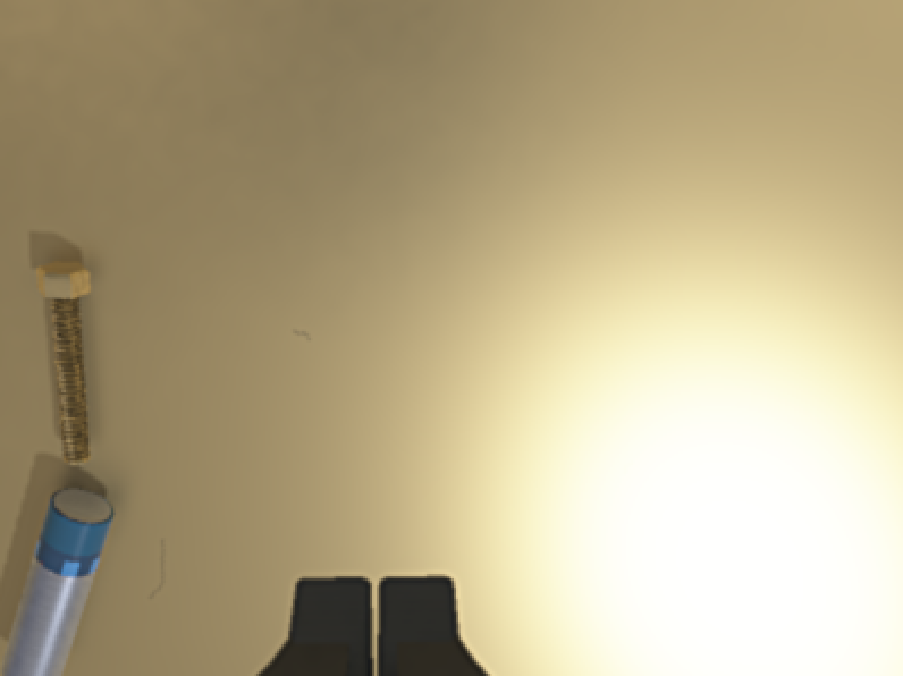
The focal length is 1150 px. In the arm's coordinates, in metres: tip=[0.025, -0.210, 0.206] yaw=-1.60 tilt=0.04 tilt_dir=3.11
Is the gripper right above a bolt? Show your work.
Bolt: at (69, 352)
Where the gripper would land: (382, 289)
Gap right in the image ≈ -0.066 m
Gap up in the image ≈ -0.011 m
Image right, in the arm's axes = (cos(yaw), sin(yaw)) = (cos(-1.60), sin(-1.60)) = (-0.029, -1.000)
Image up, in the arm's axes = (-sin(yaw), cos(yaw)) = (1.000, -0.029)
Move = gap right * image right + gap up * image up = -0.066 * (-0.029, -1.000) + (-0.011) * (1.000, -0.029) = (-0.009, 0.066) m
Target = tip + move = (0.025, -0.210) + (-0.009, 0.066) = (0.016, -0.144) m
Length of the move = sqrt((-0.009)^2 + 0.066^2) = 0.067 m
Lined up (within 0.02 m)? 0.067 >= 0.02, so no
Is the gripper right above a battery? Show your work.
Battery: at (55, 588)
Where the gripper would land: (382, 289)
Gap right in the image ≈ -0.074 m
Gap up in the image ≈ -0.065 m
Image right, in the arm's axes = (cos(yaw), sin(yaw)) = (cos(-1.60), sin(-1.60)) = (-0.029, -1.000)
Image up, in the arm's axes = (-sin(yaw), cos(yaw)) = (1.000, -0.029)
Move = gap right * image right + gap up * image up = -0.074 * (-0.029, -1.000) + (-0.065) * (1.000, -0.029) = (-0.063, 0.076) m
Target = tip + move = (0.025, -0.210) + (-0.063, 0.076) = (-0.038, -0.134) m
Length of the move = sqrt((-0.063)^2 + 0.076^2) = 0.099 m
Lined up (within 0.02 m)? 0.099 >= 0.02, so no
